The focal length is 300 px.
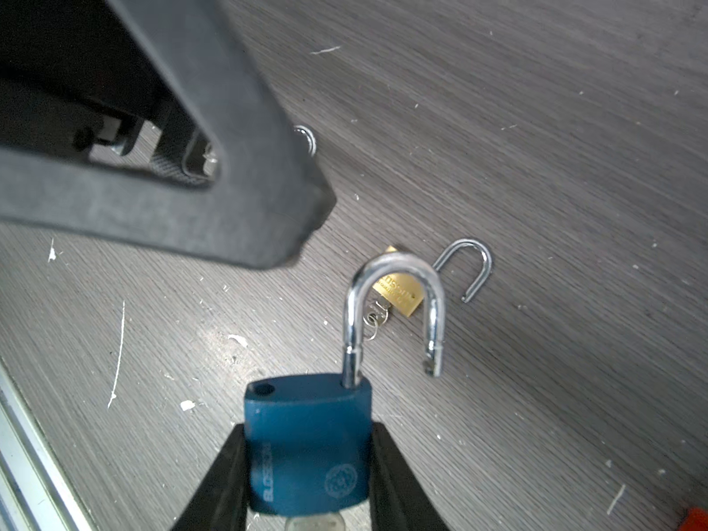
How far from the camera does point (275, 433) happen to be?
0.256 ft

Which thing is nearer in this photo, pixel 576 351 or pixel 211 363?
pixel 576 351

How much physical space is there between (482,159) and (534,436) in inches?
6.08

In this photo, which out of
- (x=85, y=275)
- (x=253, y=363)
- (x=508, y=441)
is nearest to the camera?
(x=508, y=441)

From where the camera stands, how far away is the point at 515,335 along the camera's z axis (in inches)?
7.41

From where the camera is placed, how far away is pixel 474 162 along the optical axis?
20.6 centimetres

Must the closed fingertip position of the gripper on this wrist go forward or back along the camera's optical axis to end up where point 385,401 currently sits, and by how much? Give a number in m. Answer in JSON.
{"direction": "forward", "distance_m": 0.098}

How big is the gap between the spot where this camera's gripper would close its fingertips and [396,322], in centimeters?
11.3

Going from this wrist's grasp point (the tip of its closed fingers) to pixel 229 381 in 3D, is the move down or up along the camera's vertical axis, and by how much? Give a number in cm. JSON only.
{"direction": "down", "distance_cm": 2.7}

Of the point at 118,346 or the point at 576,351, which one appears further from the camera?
the point at 118,346

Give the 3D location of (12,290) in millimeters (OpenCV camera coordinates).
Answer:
(-326, 22, 237)

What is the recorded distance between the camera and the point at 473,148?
8.15 inches

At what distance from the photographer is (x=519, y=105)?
208 millimetres

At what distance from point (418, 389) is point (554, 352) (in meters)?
0.077

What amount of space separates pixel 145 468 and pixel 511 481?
9.61 inches

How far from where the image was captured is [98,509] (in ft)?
0.655

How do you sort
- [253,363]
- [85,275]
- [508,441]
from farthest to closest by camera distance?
1. [85,275]
2. [253,363]
3. [508,441]

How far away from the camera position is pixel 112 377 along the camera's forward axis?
213mm

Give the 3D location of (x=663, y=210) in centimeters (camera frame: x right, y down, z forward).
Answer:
(16.6, -2.8, 19.1)

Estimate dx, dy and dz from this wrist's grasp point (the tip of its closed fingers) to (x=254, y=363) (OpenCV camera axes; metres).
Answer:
(-0.056, 0.014, 0.110)

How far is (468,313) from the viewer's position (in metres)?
0.193

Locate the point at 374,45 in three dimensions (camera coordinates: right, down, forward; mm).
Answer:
(13, -152, 225)

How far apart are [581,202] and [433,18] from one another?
0.498ft

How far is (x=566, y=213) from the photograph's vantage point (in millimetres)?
196

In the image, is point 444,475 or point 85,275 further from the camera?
point 85,275

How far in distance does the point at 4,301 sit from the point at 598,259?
0.473 metres

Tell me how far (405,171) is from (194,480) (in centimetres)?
25.1
